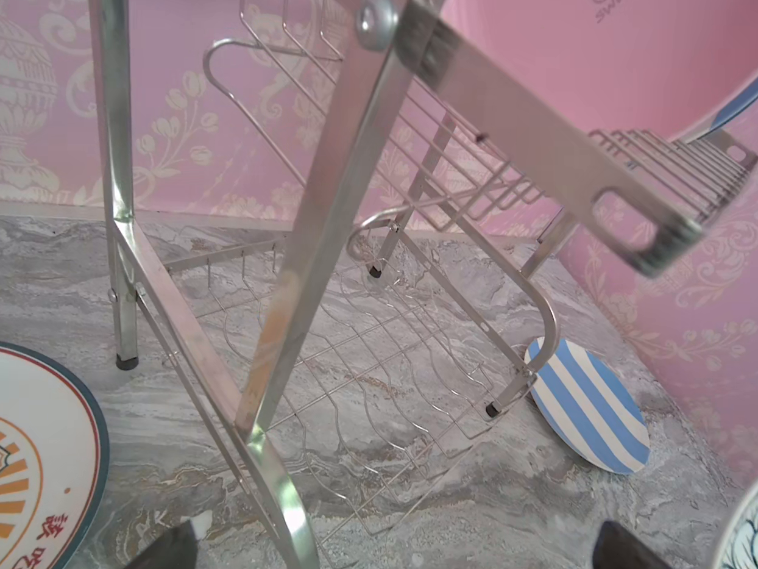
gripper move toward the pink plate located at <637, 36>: 3.9 inches to the right, 4.2 inches up, 5.3 inches forward.
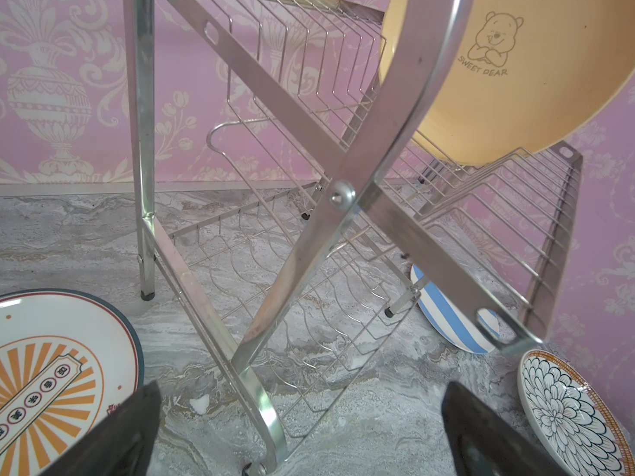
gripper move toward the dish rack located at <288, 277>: 0.2 inches to the left, 0.4 inches up, 1.9 inches forward.
